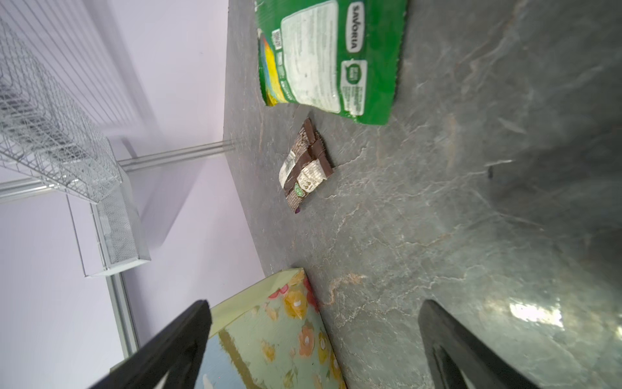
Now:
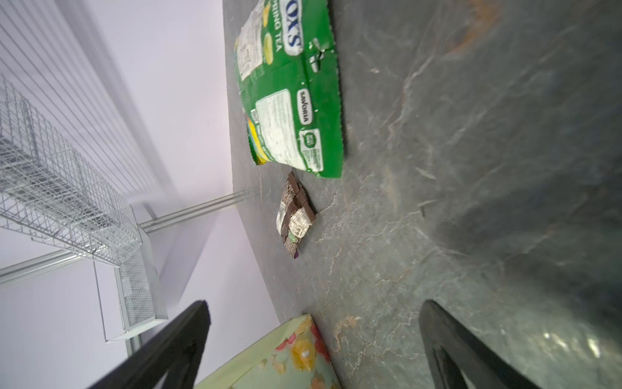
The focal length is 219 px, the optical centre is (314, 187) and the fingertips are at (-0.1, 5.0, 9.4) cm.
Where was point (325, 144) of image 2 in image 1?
[372, 81]
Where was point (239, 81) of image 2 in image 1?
out of view
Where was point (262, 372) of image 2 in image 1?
[255, 317]
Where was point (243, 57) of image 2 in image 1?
out of view
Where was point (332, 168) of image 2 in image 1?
[376, 113]
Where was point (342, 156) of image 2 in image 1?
[392, 98]
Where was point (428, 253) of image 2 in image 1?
[481, 219]
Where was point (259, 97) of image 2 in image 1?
[288, 11]
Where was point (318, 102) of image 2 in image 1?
[373, 24]
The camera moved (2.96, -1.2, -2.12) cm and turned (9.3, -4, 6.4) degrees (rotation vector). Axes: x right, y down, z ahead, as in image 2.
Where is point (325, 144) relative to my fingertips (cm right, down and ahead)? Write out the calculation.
Same point in image 1: (372, 81)
Lens distortion: small
Without the rotation = (372, 81) rotated by (-9.3, 4, -6.4) degrees = (375, 114)
Disparity in x = 375 − 325 = 50 px
Pixels from centre = 375 − 314 = 61 px
Depth = (focal length × move right − pixels from centre × move ahead) ÷ disparity = (219 × 2.96 − 61 × (-2.12)) ÷ 50 = (648.24 − (-129.32)) ÷ 50 = 777.56 ÷ 50 = 15.6 cm
Right of the camera ≈ 0.8 cm
Down from the camera ≈ -2.8 cm
From the fingertips = (right, down, depth) − fingertips = (0.8, -2.8, 15.6) − (-0.1, 5.0, 9.4) = (0.9, -7.8, 6.2) cm
Between the fingers? no
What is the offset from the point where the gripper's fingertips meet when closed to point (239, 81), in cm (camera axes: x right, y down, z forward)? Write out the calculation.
Same point in image 1: out of view, so can't triangulate
Depth by eye ≈ 22.1 cm
Right of the camera ≈ -7.6 cm
Down from the camera ≈ -10.0 cm
From the fingertips = (right, down, depth) − fingertips = (-7.6, -10.0, 22.1) − (-0.1, 5.0, 9.4) = (-7.5, -15.0, 12.7) cm
Between the fingers? no
